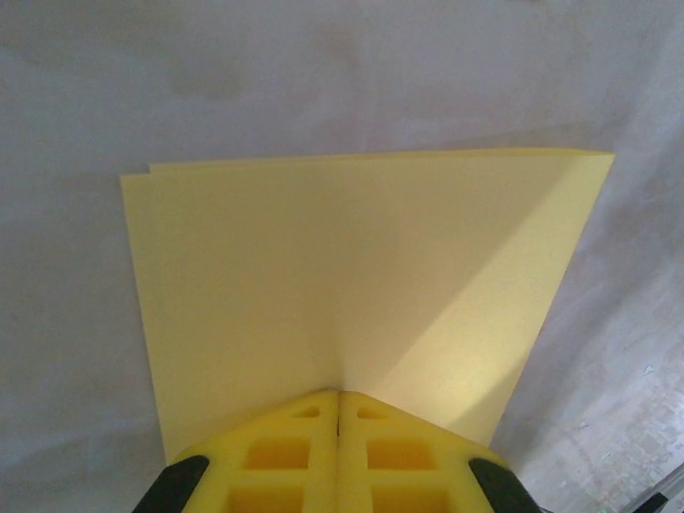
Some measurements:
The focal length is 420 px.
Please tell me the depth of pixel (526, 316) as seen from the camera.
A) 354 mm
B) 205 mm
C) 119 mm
C)
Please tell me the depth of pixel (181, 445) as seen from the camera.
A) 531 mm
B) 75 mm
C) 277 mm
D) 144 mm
B)
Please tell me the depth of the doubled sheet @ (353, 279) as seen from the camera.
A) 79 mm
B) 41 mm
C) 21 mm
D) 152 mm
A)
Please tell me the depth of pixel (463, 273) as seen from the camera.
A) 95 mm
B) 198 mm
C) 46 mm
A)
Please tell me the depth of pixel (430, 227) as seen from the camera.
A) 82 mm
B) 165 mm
A)
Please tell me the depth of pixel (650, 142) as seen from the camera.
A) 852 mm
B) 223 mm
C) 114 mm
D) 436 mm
C)
